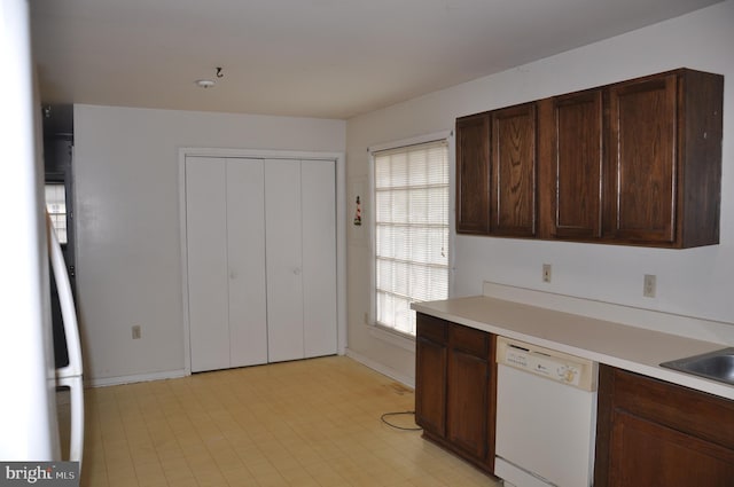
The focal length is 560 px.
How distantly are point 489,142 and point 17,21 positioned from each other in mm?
2807

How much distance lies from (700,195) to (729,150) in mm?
258

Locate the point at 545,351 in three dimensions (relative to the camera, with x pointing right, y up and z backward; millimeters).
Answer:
(866, -523, -2719)

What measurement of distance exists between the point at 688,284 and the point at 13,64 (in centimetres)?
276

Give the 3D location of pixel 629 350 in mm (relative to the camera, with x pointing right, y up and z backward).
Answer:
(1159, -472, -2477)

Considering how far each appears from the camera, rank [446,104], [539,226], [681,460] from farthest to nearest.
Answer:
[446,104]
[539,226]
[681,460]

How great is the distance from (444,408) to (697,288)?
1568 millimetres

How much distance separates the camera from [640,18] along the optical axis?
266cm

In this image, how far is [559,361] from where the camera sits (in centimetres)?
263

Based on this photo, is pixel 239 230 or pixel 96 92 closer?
pixel 96 92

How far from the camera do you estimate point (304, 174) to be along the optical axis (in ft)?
18.5

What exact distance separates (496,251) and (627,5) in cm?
177

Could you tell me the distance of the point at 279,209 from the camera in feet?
18.2

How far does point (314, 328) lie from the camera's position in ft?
18.9

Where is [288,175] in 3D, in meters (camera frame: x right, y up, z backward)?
(-0.78, 0.67, -5.57)

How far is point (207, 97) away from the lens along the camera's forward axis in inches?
177

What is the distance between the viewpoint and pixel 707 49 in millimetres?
2535

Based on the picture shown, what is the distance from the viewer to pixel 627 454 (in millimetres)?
2348

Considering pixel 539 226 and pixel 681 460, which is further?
pixel 539 226

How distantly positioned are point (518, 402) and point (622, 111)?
59.7 inches

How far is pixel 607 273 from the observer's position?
3.03m

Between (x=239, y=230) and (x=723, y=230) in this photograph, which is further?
(x=239, y=230)

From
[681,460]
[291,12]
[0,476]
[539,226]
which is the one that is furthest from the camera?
[539,226]
